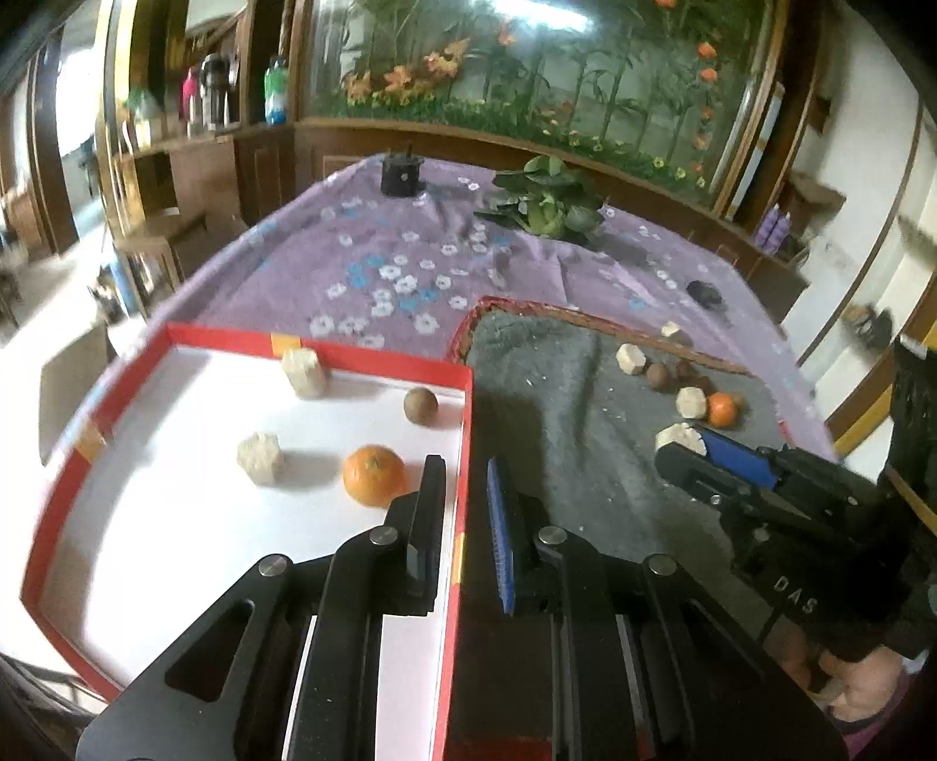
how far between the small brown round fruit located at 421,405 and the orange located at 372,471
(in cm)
6.1 cm
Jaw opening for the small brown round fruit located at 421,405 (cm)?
2.2 cm
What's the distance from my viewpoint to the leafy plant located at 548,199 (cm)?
43.6 cm
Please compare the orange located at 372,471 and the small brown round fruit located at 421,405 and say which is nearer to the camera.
the orange
